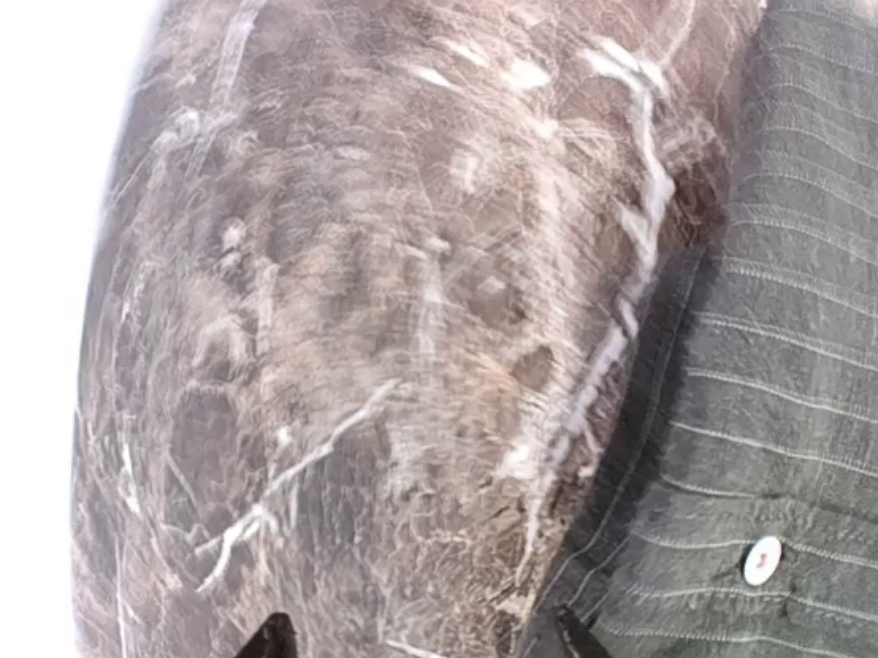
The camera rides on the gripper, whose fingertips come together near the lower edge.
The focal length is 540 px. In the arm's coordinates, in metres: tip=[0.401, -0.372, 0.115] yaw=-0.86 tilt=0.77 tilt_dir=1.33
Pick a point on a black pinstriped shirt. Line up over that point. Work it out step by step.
Black pinstriped shirt: pixel (801, 362)
Spot straight below the gripper: (552, 547)
Gap right in the picture ≈ 0.074 m
Gap up in the picture ≈ 0.048 m
Picture right, in the arm's axes = (cos(yaw), sin(yaw)) = (cos(-0.86), sin(-0.86)) = (0.652, -0.758)
Picture up, in the arm's axes = (-sin(yaw), cos(yaw)) = (0.758, 0.652)
Move = gap right × picture right + gap up × picture up = 0.074 × (0.652, -0.758) + 0.048 × (0.758, 0.652) = (0.085, -0.025) m
Goal = tip + move = (0.401, -0.372) + (0.085, -0.025) = (0.486, -0.397) m
Length of the move = √(0.085² + (-0.025)²) = 0.089 m
Already lined up (within 0.02 m)? 0.089 ≥ 0.02, so no
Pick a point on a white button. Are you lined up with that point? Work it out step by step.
White button: pixel (761, 560)
Spot straight below the gripper: (552, 547)
Gap right in the picture ≈ 0.065 m
Gap up in the picture ≈ 0.005 m, ignoring height (the point only appears below the landing spot because of the viewpoint)
Picture right, in the arm's axes = (cos(yaw), sin(yaw)) = (cos(-0.86), sin(-0.86)) = (0.652, -0.758)
Picture up, in the arm's axes = (-sin(yaw), cos(yaw)) = (0.758, 0.652)
Move = gap right × picture right + gap up × picture up = 0.065 × (0.652, -0.758) + 0.005 × (0.758, 0.652) = (0.046, -0.046) m
Goal = tip + move = (0.401, -0.372) + (0.046, -0.046) = (0.447, -0.418) m
Length of the move = √(0.046² + (-0.046)²) = 0.065 m
Lined up (within 0.02 m)? 0.065 ≥ 0.02, so no
